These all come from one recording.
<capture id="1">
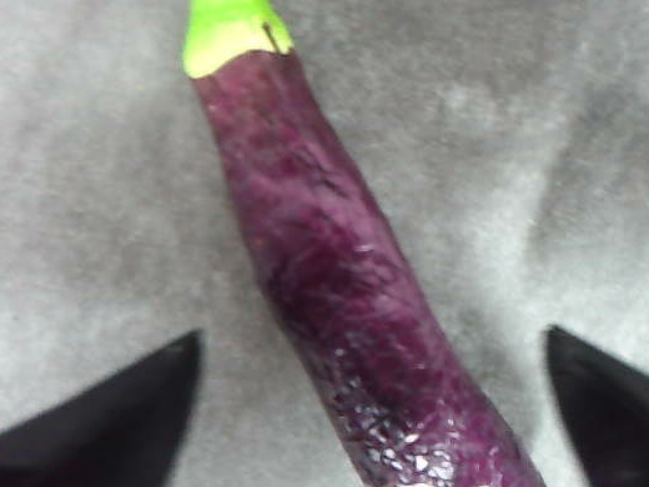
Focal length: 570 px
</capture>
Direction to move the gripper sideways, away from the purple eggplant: left.
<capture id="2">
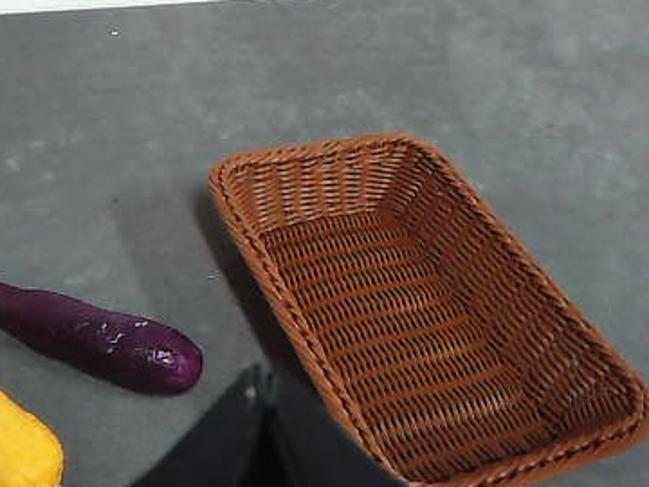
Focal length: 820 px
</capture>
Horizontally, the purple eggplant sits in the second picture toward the left.
